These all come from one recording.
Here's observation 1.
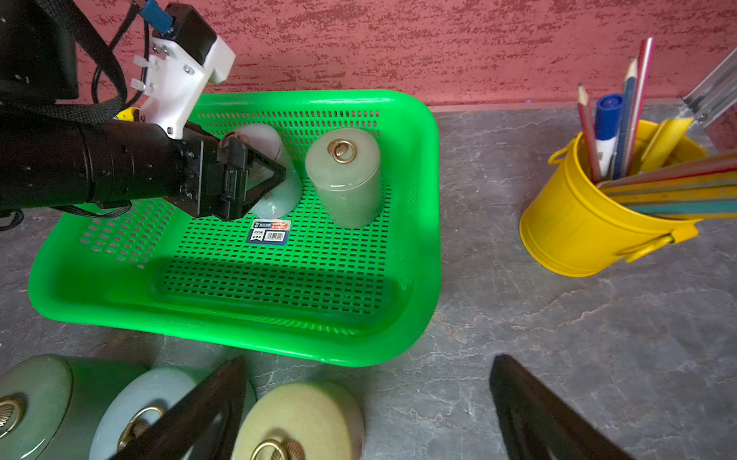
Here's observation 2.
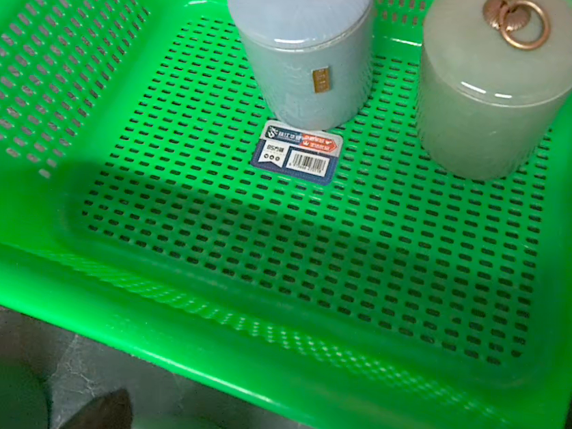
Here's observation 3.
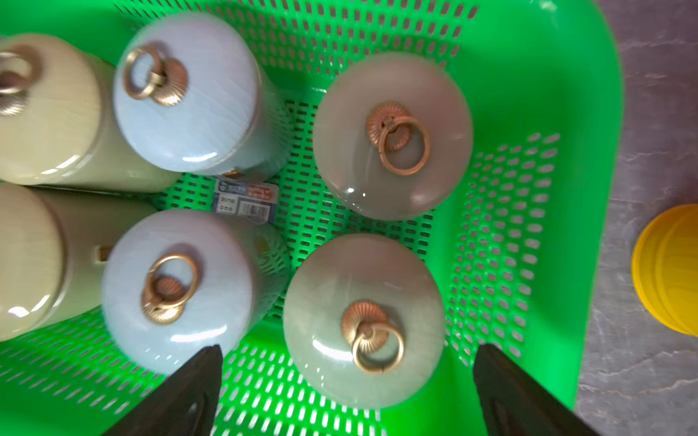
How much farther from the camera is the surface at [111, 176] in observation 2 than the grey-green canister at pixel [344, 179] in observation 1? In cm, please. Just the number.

6.4

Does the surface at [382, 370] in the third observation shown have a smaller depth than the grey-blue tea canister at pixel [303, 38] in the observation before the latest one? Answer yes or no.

Yes

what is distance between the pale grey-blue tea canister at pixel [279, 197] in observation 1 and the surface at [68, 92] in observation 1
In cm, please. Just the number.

18.2

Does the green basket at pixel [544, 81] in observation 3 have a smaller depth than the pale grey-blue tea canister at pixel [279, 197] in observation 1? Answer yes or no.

Yes

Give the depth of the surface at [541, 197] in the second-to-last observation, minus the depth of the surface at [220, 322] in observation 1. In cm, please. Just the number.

6.5

